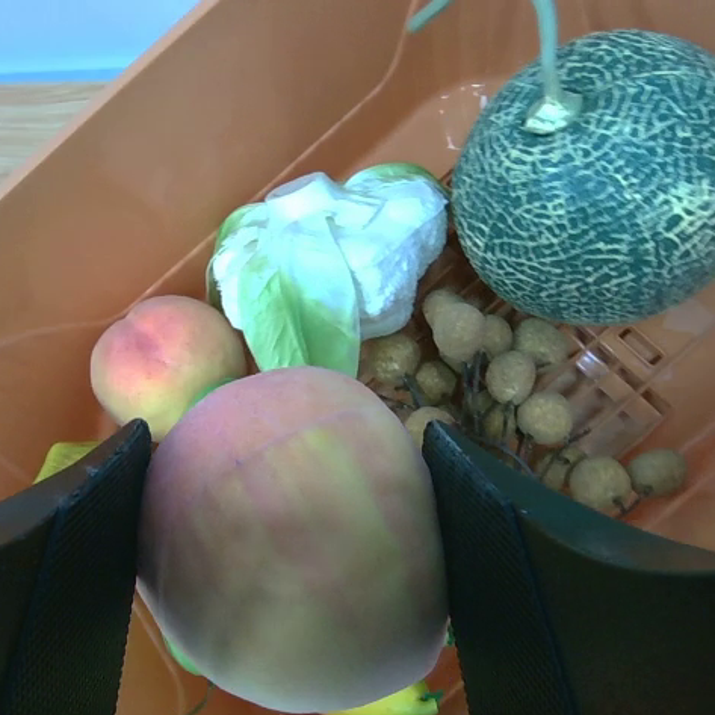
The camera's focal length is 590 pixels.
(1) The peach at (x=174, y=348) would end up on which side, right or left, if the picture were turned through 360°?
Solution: Left.
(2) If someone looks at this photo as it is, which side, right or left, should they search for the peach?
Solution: Left.
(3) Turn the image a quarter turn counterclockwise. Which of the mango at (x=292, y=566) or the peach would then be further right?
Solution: The mango.
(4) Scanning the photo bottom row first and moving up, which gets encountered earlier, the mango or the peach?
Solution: The mango.
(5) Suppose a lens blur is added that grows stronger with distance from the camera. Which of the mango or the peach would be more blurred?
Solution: The peach.
